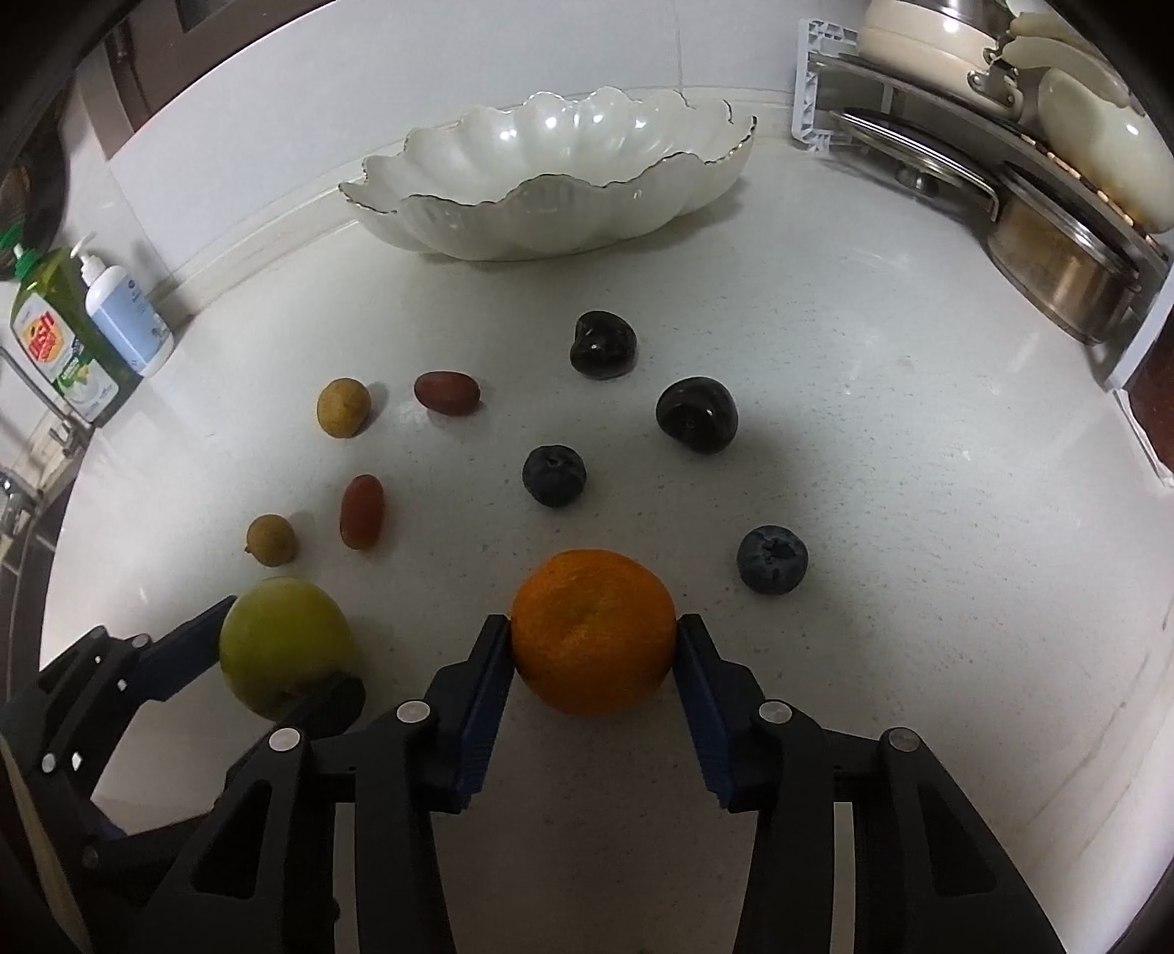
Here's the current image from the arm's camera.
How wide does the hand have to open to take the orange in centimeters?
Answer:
4.0 centimeters
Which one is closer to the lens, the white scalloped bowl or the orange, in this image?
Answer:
the orange
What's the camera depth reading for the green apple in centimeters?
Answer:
10.3 centimeters
